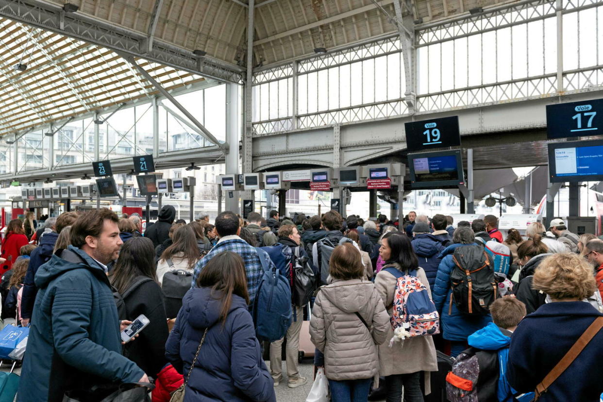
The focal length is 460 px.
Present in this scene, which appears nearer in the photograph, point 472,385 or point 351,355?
point 472,385

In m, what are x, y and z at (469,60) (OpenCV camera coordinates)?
(6.48, -5.43, 17.84)

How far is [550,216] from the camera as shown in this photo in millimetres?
11180

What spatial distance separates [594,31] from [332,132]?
10.5m

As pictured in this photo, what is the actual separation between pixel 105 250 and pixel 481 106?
54.6 feet

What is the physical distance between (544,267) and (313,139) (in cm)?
1989

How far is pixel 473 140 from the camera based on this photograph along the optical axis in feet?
60.1

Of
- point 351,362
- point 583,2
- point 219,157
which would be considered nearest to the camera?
point 351,362

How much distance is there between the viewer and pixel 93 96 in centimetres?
3108

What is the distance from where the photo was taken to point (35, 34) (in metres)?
25.1

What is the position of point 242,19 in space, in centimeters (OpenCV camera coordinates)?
(-294, -912, 2323)

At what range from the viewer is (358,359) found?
317 centimetres

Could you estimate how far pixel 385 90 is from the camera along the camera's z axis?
20047 mm

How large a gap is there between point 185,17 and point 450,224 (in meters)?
17.4

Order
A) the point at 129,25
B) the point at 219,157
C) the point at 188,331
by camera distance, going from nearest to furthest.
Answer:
the point at 188,331 → the point at 129,25 → the point at 219,157

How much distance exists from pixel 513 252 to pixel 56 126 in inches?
1489

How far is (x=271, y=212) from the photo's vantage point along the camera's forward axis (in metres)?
13.8

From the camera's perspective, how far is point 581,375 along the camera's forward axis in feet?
6.54

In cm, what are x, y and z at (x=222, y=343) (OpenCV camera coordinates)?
(-39, 71, 229)

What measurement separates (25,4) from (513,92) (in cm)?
1771

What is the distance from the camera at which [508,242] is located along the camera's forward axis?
21.2ft

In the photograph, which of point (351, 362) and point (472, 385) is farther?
point (351, 362)

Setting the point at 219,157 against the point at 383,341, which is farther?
the point at 219,157
